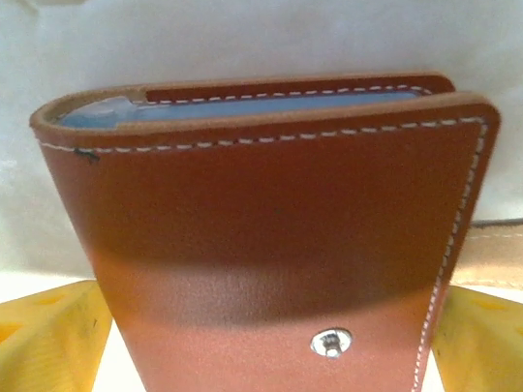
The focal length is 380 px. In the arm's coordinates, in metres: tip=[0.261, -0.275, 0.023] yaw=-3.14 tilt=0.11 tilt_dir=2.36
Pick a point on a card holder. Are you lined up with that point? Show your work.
Card holder: pixel (270, 226)
Going straight down, the gripper lands at: (269, 301)
Gap right in the image ≈ -0.002 m
Gap up in the image ≈ 0.036 m
Image right, in the arm's axes = (cos(yaw), sin(yaw)) = (cos(-3.14), sin(-3.14)) = (-1.000, -0.002)
Image up, in the arm's axes = (-sin(yaw), cos(yaw)) = (0.002, -1.000)
Move = gap right × image right + gap up × image up = -0.002 × (-1.000, -0.002) + 0.036 × (0.002, -1.000) = (0.002, -0.036) m
Target = tip + move = (0.261, -0.275) + (0.002, -0.036) = (0.263, -0.311) m
Length of the move = √(0.002² + (-0.036)²) = 0.036 m
Lined up (within 0.02 m)? 0.036 ≥ 0.02, so no
